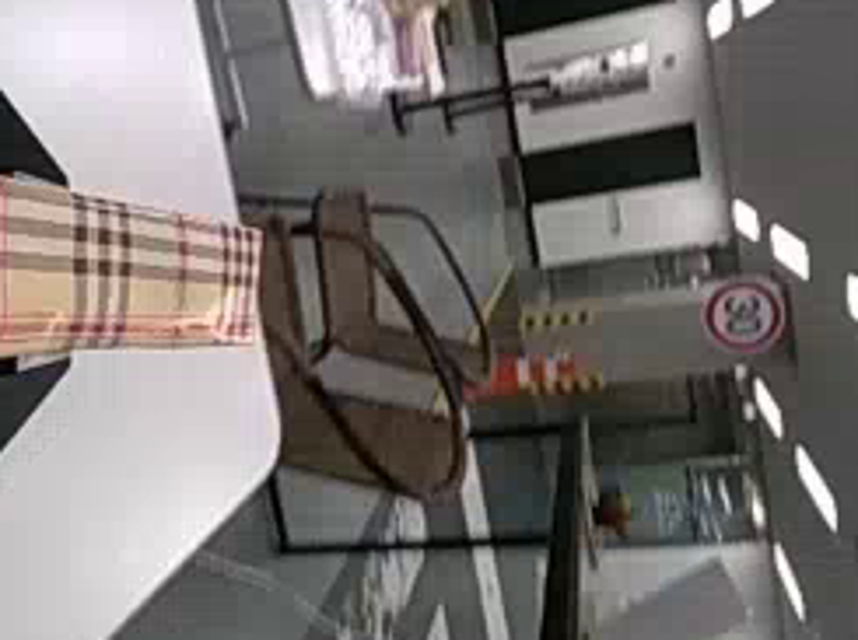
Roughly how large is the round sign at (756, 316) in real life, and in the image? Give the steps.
Physical span: about 44.9 cm
Opposite edges: (705, 316), (786, 316)
Span in the image = 786 - 705 = 81 px
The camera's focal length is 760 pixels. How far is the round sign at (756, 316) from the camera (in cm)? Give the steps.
Depth = focal length * physical span / span in the image = 760 * 44.9 / 81 = 421.3 cm
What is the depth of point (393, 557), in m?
3.238
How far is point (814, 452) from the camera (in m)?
6.818
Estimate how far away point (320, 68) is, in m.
1.133
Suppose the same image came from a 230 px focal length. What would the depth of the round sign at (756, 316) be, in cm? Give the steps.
Depth = focal length * physical span / span in the image = 230 * 44.9 / 81 = 127.5 cm
